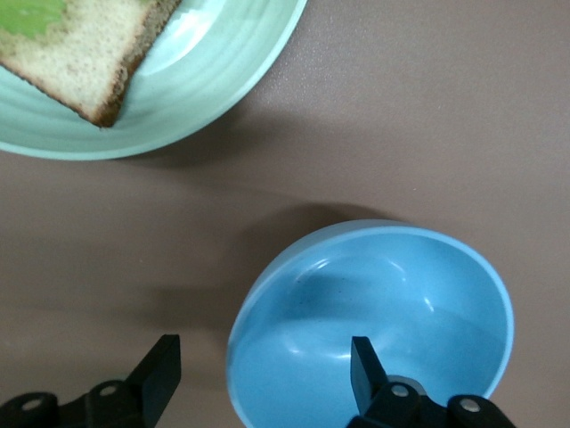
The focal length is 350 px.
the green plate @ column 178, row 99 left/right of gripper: left
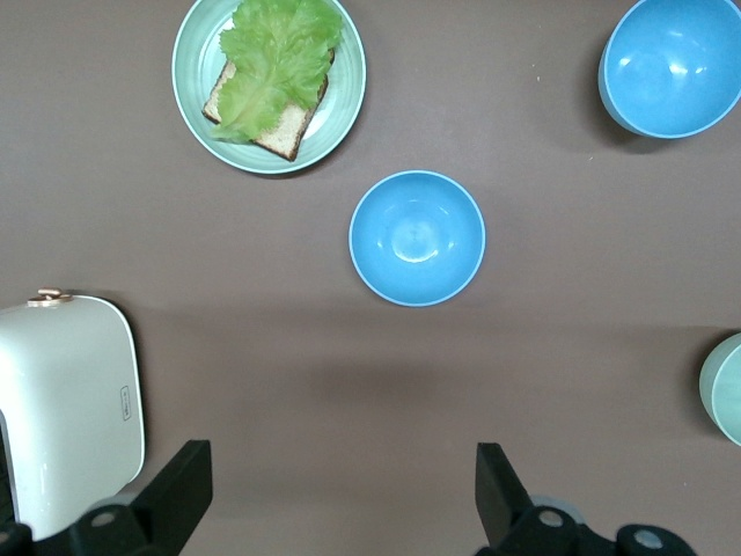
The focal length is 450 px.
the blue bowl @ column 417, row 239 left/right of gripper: right
